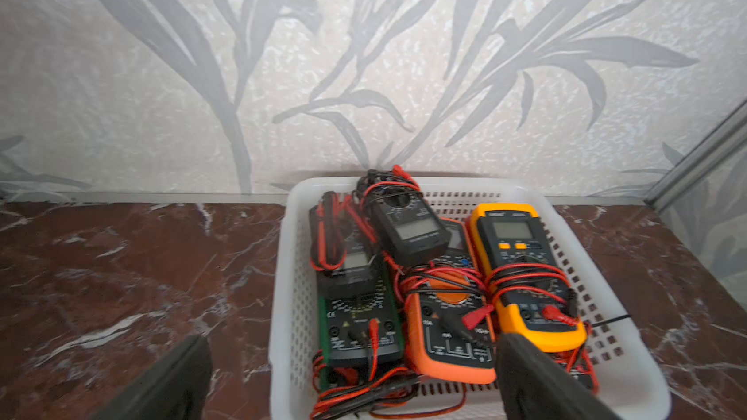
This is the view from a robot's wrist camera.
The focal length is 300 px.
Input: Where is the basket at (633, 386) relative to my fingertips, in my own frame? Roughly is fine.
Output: 258 millimeters to the right; 192 millimeters down; 101 millimeters forward
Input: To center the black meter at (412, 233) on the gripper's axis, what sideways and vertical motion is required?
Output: 61 millimeters to the right; 93 millimeters down
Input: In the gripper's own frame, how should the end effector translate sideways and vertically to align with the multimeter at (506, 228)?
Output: 170 millimeters to the right; 104 millimeters down
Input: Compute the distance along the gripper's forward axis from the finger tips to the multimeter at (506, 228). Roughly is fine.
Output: ~209 millimeters
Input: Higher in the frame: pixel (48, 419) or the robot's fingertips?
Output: the robot's fingertips
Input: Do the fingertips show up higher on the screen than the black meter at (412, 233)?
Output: no
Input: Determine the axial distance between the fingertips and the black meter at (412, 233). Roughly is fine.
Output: ~186 millimeters
